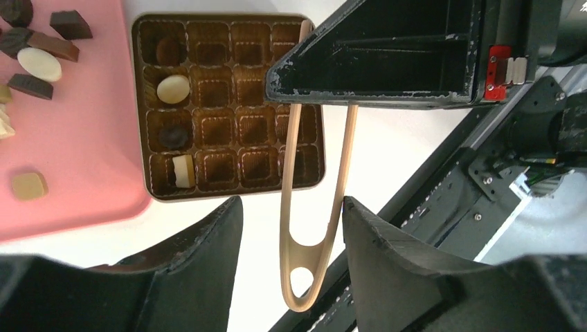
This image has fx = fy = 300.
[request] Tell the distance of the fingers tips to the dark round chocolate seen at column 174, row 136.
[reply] Roughly 0.211 metres.
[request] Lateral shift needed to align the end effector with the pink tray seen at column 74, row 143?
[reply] Roughly 0.235 metres to the left.
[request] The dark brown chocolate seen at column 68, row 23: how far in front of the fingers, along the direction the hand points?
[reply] 0.211 metres in the pointing direction.
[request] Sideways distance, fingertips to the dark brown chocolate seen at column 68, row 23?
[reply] Estimate: 0.220 metres to the left.
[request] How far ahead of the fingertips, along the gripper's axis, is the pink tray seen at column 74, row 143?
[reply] 0.141 metres from the fingertips.
